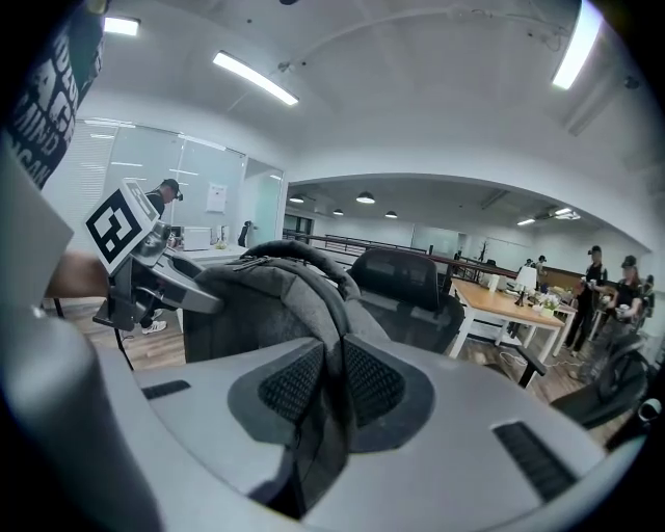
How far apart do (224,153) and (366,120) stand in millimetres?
2603

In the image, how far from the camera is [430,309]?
0.462 metres

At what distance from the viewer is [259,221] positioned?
3778 millimetres

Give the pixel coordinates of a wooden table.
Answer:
[509,302]

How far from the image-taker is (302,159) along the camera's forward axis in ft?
10.375

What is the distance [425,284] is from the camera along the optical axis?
0.472 metres

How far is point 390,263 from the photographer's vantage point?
1.920 feet

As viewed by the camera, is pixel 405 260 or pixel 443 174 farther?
pixel 443 174

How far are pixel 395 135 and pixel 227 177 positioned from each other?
116.51 inches

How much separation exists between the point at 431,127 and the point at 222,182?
3555mm

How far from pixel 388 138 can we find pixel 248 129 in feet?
8.435

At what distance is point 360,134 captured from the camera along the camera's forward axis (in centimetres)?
240.5

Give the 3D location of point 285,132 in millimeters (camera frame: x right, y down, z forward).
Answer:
(-1123, -2871, 2826)

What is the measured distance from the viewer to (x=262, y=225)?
3722 millimetres

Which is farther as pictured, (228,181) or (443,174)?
(228,181)

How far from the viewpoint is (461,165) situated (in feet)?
5.412

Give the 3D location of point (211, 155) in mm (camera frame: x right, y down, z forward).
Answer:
(-2064, -1764, 1901)

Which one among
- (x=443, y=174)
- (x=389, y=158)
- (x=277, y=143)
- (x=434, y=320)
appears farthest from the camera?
(x=277, y=143)
